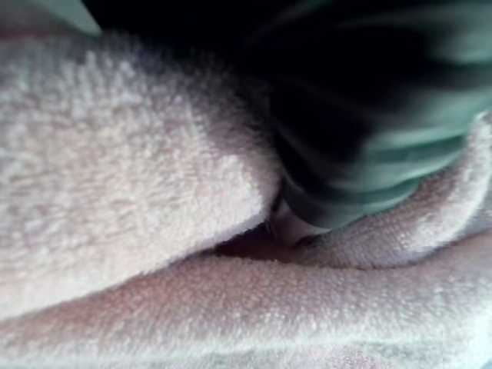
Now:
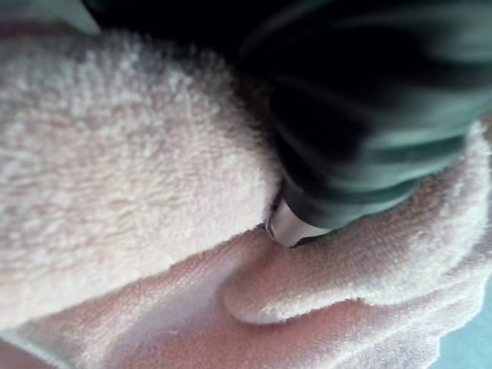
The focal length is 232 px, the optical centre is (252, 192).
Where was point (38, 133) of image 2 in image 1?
moved
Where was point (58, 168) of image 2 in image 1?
moved
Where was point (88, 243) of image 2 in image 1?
moved
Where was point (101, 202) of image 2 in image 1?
moved
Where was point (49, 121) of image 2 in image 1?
moved
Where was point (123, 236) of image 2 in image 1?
moved
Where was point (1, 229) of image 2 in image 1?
moved
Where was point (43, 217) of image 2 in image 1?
moved
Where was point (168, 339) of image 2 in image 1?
out of view
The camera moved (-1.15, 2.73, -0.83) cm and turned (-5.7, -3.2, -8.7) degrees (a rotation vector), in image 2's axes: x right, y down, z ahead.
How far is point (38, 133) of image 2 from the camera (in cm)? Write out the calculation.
Match in image 1: it moved, so can't triangulate
Depth: about 5.9 cm
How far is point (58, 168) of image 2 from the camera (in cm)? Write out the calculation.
Match in image 1: it moved, so can't triangulate
Depth: about 6.2 cm
